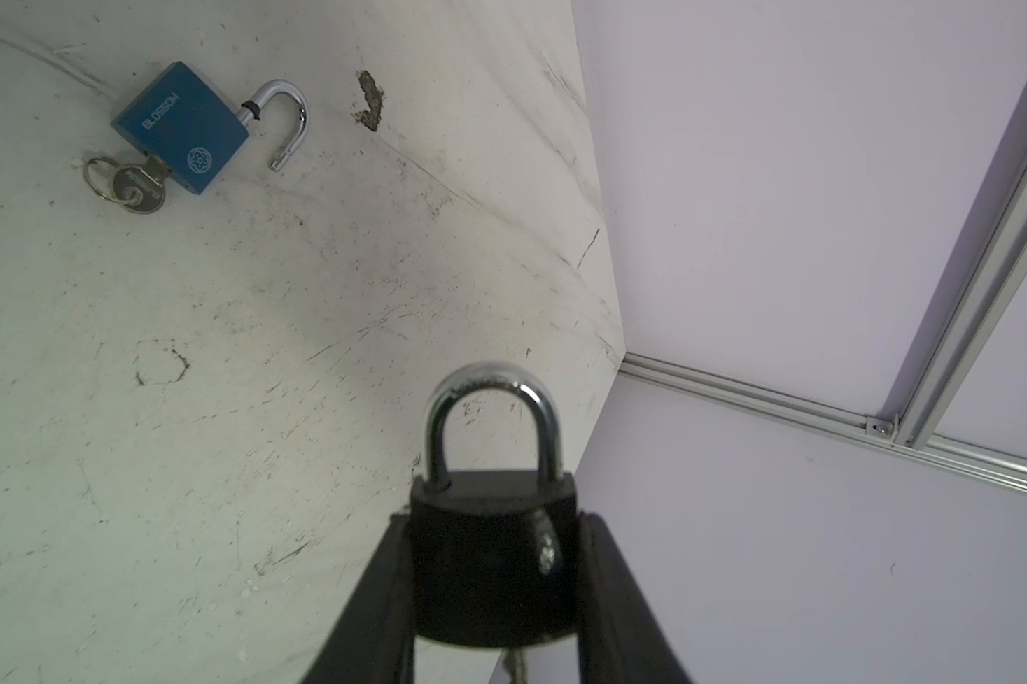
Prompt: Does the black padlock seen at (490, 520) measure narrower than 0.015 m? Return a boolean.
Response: false

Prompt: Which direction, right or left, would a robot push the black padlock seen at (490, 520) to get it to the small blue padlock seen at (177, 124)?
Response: left

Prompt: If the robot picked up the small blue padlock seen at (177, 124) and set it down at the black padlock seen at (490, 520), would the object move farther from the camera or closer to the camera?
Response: closer

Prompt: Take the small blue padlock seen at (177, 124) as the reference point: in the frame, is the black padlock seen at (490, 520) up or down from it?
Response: down

